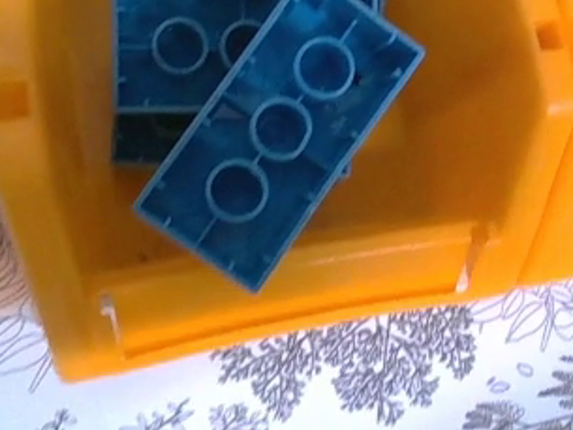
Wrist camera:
1. Quick one: depth of the spot at (309, 239) (m)?
0.178
2. I want to know how far the orange-yellow bin at (292, 295) is from the camera. I need it in m.
0.180
3. Let me know the depth of the spot at (389, 40). I need it in m.
0.156
